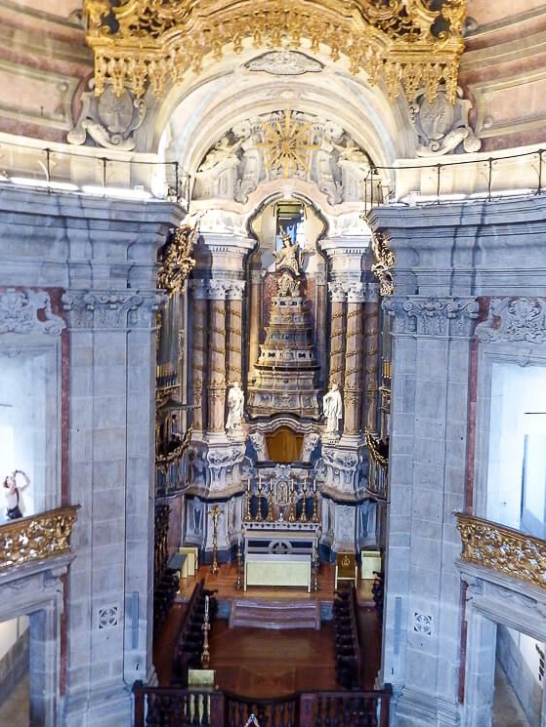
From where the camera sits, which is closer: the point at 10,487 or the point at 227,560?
the point at 10,487

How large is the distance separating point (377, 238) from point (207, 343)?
8.06 metres

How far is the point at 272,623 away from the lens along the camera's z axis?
1719 centimetres

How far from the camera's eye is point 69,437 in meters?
12.0

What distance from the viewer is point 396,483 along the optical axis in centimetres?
1249

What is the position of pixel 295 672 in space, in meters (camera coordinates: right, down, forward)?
(0.49, 6.45, 15.02)

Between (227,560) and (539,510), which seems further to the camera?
(227,560)

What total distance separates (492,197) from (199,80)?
231 inches

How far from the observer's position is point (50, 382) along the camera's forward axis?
1172cm

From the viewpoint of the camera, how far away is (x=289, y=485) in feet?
70.4

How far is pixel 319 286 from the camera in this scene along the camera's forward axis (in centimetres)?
2218

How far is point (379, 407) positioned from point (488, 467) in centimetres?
937

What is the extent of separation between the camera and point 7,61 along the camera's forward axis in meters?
11.4

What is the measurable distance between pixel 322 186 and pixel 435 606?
40.9ft

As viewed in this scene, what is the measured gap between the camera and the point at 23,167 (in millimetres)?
11635

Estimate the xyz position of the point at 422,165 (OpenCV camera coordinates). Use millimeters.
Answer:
(2609, -3462, 12136)

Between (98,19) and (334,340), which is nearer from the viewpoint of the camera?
(98,19)

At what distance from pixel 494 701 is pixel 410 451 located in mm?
5437

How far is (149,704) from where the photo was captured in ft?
41.9

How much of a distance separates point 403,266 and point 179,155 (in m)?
5.70

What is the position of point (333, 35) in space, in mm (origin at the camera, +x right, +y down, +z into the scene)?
(1026, -5558, 11795)
